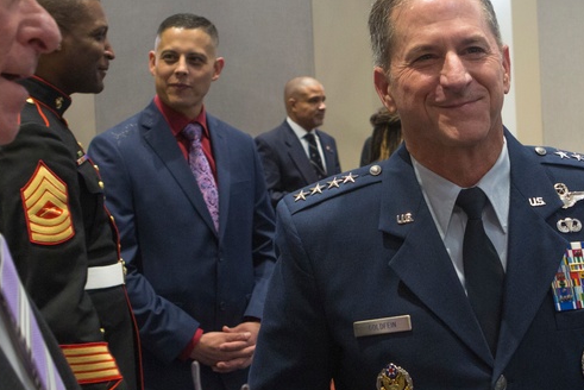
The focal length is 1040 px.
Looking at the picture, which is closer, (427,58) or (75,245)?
(427,58)

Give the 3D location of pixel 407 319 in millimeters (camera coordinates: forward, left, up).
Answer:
(1752, -196, -211)

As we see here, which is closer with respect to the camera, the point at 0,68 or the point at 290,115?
the point at 0,68

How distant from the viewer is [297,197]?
1951 mm

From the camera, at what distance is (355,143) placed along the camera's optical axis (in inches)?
332

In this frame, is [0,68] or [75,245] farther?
[75,245]

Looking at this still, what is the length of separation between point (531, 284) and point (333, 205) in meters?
0.39

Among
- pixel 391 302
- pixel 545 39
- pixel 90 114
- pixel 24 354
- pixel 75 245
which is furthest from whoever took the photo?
pixel 545 39

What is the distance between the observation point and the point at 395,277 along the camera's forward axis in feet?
5.88

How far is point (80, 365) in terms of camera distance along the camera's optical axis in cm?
240

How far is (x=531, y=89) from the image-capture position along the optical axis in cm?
907

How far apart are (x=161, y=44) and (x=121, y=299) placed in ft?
5.09

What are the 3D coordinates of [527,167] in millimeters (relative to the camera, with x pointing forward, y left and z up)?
(1890, -433, 52)

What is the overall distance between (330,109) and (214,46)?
4.38 metres

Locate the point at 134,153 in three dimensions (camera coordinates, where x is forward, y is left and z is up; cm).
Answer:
(364, 54, 14)

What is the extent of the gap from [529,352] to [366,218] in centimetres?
37

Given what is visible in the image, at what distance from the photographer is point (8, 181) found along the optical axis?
8.00 feet

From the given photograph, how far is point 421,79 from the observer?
1.87m

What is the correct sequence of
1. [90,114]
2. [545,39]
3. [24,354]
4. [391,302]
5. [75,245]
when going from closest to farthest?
[24,354], [391,302], [75,245], [90,114], [545,39]

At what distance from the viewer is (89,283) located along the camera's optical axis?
2679 mm

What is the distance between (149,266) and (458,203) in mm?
1951

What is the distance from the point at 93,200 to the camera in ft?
8.71

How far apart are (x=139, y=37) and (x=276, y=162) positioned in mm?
1604
